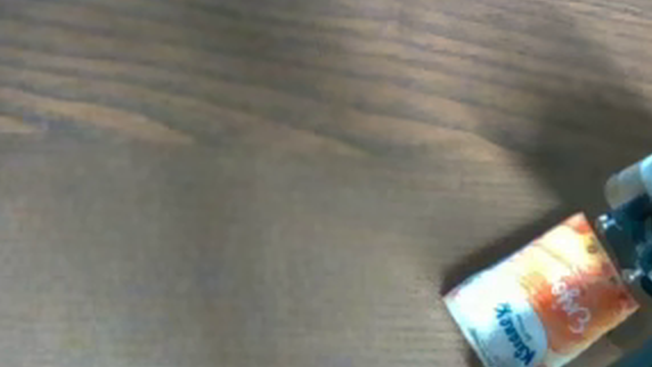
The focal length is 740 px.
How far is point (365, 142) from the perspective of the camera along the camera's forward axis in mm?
356

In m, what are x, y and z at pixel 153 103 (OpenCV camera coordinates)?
(-0.073, -0.034, 0.350)

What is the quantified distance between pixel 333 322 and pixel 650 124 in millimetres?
199

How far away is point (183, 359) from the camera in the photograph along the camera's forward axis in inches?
12.55

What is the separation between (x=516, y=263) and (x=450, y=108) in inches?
3.55

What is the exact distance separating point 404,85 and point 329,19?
0.048 metres

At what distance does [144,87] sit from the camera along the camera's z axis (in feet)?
1.155

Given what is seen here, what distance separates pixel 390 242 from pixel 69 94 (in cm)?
15.2

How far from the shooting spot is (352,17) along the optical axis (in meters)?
0.374

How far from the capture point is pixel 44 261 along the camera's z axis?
0.325 meters

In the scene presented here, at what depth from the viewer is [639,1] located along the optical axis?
39.8 cm

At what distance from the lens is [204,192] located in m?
0.340

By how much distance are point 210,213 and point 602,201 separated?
0.624 feet

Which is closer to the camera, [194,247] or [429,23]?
[194,247]

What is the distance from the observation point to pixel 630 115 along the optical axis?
377 mm

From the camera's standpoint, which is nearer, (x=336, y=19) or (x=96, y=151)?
(x=96, y=151)

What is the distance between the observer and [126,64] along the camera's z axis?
0.354 m

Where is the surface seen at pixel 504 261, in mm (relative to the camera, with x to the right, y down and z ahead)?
(80, 34, 321)

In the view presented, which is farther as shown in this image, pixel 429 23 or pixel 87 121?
pixel 429 23

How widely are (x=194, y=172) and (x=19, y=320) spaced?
0.300 feet

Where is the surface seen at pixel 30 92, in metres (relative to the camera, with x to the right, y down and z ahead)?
(-0.122, -0.037, 0.346)
